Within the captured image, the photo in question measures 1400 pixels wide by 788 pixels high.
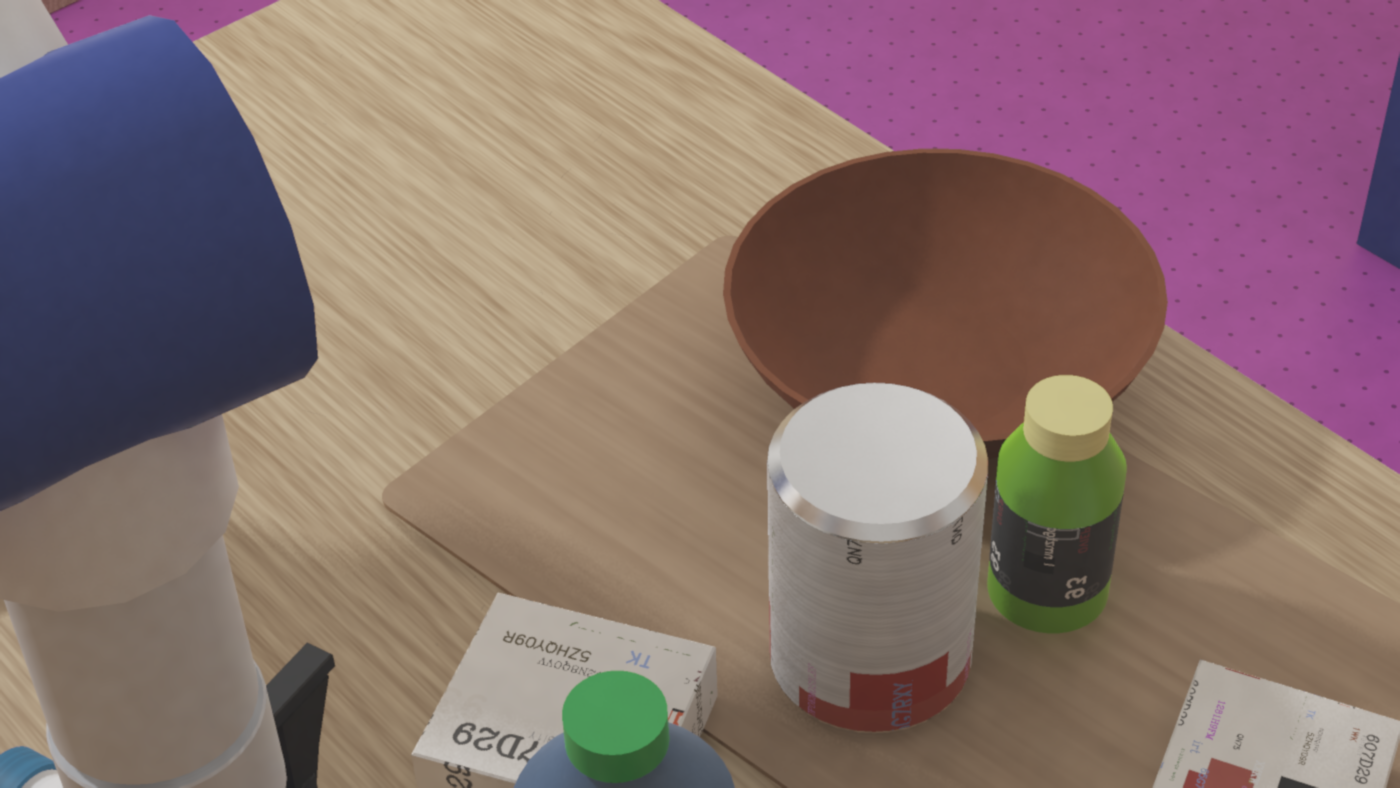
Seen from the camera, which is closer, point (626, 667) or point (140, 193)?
point (140, 193)

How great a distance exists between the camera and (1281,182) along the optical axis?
2504mm

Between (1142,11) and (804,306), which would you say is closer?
(804,306)

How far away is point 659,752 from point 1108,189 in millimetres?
1942

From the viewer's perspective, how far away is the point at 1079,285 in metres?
0.960

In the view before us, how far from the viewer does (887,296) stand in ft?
3.215

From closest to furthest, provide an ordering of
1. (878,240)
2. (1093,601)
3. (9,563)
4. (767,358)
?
1. (9,563)
2. (1093,601)
3. (767,358)
4. (878,240)

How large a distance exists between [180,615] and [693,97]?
1.977ft

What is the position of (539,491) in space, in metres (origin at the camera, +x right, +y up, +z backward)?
(-0.064, -0.039, -0.910)

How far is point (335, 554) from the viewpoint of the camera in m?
0.893

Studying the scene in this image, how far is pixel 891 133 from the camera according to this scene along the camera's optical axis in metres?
2.586

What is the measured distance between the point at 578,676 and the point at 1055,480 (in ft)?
0.594

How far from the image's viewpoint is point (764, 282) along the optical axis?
3.125 feet

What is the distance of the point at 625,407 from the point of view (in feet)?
3.095

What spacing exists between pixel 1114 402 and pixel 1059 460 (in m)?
0.151

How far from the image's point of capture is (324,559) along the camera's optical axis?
89.1 cm

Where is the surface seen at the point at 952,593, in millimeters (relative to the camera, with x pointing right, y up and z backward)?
(86, -68, -777)
